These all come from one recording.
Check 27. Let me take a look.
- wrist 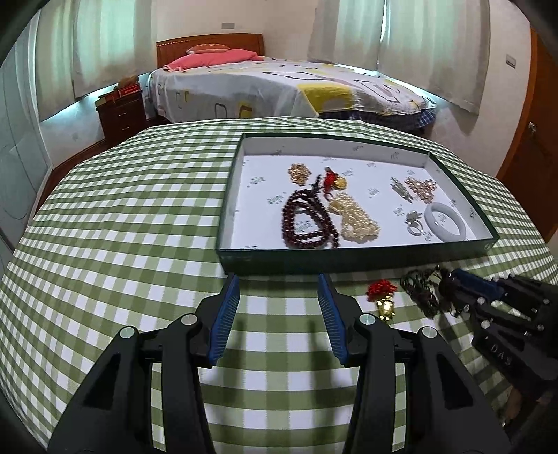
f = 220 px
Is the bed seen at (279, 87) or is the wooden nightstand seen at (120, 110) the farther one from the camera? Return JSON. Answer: {"value": "wooden nightstand"}
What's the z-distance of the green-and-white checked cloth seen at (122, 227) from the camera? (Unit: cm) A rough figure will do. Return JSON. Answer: {"value_cm": 20}
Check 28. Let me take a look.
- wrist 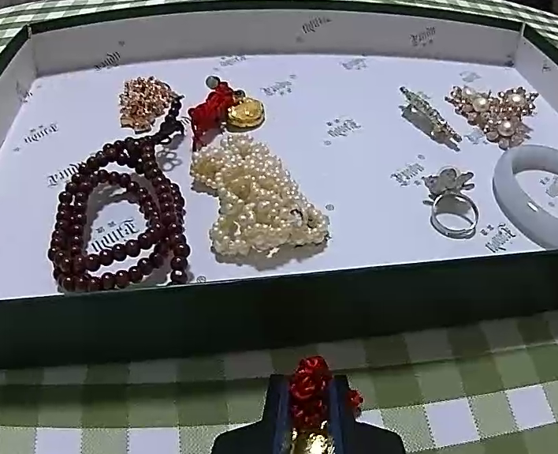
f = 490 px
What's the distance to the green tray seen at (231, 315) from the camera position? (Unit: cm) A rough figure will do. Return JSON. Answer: {"value_cm": 12}
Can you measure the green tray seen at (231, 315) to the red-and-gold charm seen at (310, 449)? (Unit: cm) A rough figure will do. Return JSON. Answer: {"value_cm": 4}
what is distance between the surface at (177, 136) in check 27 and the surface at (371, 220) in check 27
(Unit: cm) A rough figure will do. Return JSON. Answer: {"value_cm": 37}
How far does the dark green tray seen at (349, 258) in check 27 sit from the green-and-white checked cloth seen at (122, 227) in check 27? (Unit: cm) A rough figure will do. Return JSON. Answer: {"value_cm": 24}
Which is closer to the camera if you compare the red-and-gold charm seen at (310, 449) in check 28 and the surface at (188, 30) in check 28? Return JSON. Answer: {"value": "red-and-gold charm seen at (310, 449) in check 28"}
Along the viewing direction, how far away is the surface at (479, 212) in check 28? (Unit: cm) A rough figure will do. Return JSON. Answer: {"value_cm": 19}
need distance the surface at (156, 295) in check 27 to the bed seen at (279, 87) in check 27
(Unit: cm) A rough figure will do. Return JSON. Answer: {"value_cm": 56}
